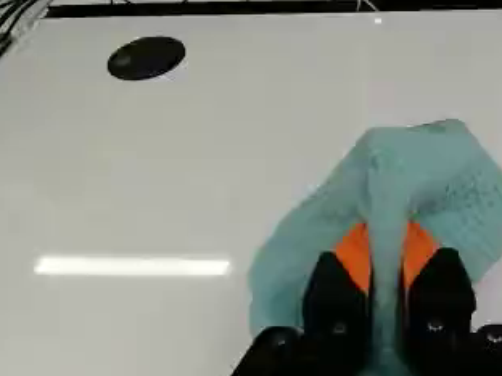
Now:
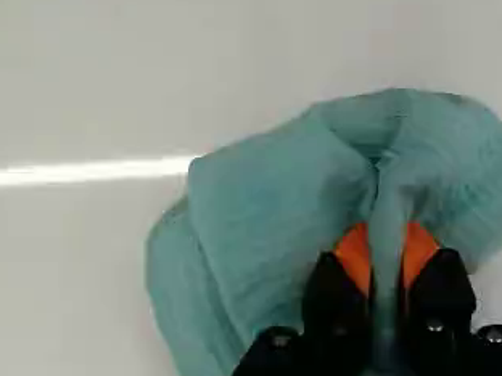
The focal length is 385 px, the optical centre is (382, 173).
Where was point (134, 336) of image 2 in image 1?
[304, 168]
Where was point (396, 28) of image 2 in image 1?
[448, 55]
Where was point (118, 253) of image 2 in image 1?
[296, 134]
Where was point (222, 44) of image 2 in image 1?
[354, 56]
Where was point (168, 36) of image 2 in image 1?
[325, 52]
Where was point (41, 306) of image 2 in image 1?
[252, 152]
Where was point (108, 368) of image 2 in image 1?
[289, 181]
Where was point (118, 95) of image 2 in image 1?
[298, 73]
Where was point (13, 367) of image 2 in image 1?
[234, 177]
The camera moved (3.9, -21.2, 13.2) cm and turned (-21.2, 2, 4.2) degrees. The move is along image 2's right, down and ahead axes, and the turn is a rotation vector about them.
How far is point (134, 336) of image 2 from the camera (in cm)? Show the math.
In image 1: (304, 168)
Lens distortion: small
With the camera's turn undone = (304, 168) rotated by (21.2, -2, -4.2) degrees = (278, 24)
Shift in y = 24 − 336 = -312 px
Pixels from centre = 24 − 173 = -149 px
Depth = (focal length × move down − pixels from centre × move ahead) / shift = (385 × (-21.2) − (-149) × 13.2) / (-312) = (-8162 − (-1966.8)) / (-312) = -6195.2 / (-312) = 19.9 cm
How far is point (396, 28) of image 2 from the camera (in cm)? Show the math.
In image 1: (448, 55)
Lens distortion: small
With the camera's turn undone = (448, 55) rotated by (21.2, -2, -4.2) degrees = (430, -134)
Shift in y = -134 − 28 = -162 px
Pixels from centre = -134 − 173 = -307 px
Depth = (focal length × move down − pixels from centre × move ahead) / shift = (385 × (-21.2) − (-307) × 13.2) / (-162) = (-8162 − (-4052.4)) / (-162) = -4109.6 / (-162) = 25.4 cm
